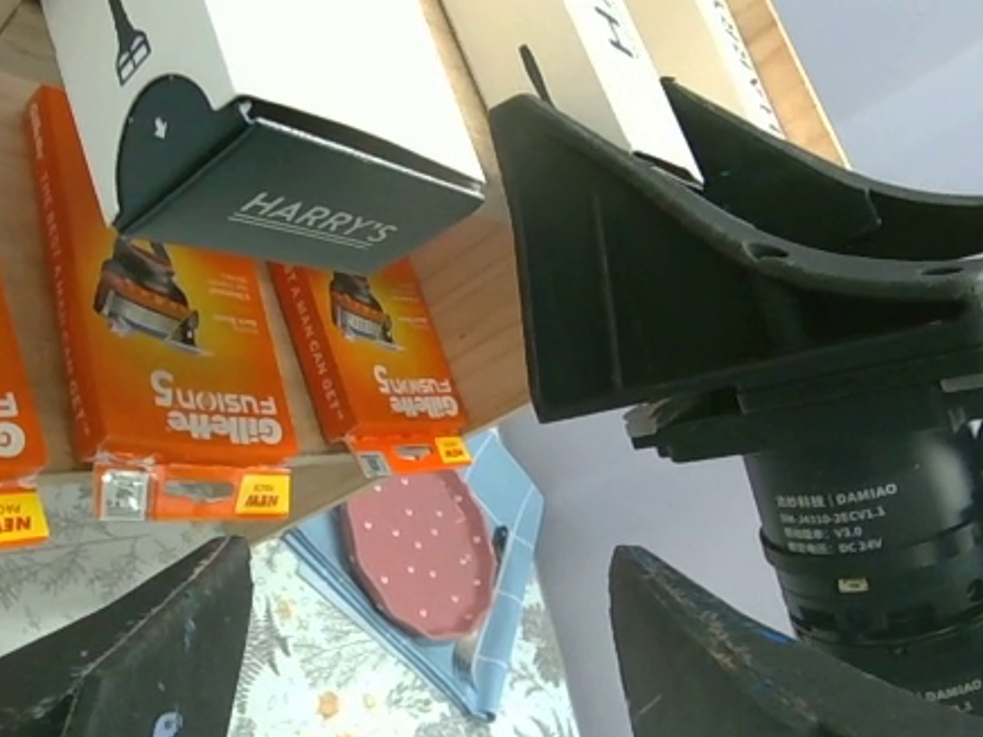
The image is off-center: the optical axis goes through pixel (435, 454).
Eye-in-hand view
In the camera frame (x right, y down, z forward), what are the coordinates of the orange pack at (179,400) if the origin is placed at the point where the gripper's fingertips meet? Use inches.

(-4.3, -1.6, 9.0)

